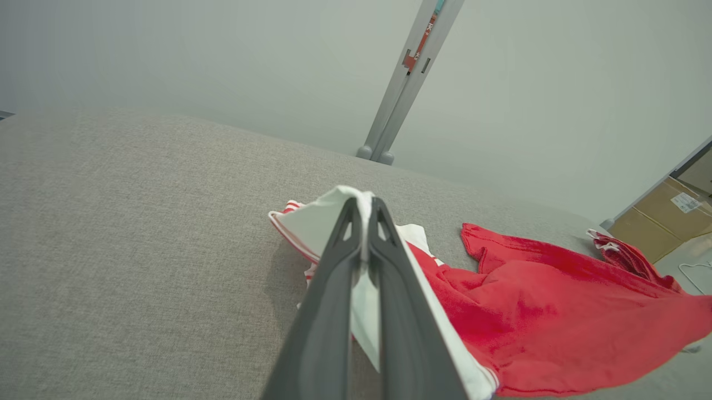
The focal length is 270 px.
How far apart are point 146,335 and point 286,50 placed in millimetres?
577

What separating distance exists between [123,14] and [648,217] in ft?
5.71

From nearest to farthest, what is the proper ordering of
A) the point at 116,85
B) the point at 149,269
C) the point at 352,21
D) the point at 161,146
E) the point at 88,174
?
the point at 149,269 < the point at 88,174 < the point at 161,146 < the point at 352,21 < the point at 116,85

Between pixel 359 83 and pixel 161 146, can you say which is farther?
pixel 359 83

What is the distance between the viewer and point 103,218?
0.735 feet

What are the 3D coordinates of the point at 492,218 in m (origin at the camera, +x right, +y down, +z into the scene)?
(0.221, 0.044, 0.434)

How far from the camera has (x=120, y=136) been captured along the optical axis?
305 mm

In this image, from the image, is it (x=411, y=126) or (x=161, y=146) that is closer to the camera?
(x=161, y=146)

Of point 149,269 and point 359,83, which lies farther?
point 359,83

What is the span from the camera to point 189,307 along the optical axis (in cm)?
19.6

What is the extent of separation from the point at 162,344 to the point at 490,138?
819 mm

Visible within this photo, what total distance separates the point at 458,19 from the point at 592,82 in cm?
41.0

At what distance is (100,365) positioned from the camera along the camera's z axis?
0.513 ft

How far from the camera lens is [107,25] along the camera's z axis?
530mm

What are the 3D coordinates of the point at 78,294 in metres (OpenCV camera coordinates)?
(-0.194, 0.073, 0.179)

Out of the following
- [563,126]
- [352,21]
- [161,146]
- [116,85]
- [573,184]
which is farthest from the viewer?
[573,184]

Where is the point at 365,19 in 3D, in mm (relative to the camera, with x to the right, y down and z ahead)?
(20, -359, 559)

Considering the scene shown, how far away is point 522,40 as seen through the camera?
0.60m

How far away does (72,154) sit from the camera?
26.5 cm

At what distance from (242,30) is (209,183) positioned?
1.414 feet

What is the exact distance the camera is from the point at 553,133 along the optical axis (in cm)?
75.9

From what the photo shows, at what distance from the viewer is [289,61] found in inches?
23.69

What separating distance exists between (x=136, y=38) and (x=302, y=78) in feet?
1.17
